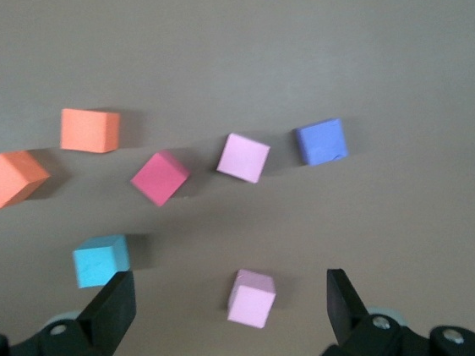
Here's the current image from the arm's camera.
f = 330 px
Which way would a fan aimed from the pink block located at x=252, y=298 at the cube located at x=101, y=256 push the air, right or left as seen by the camera?
A. left
B. right
A. left
If the pink block located at x=252, y=298 and the cube located at x=101, y=256 are sorted by x with reverse=True, which ends up last, the cube located at x=101, y=256 or the pink block located at x=252, y=298?
A. the cube
B. the pink block
A. the cube
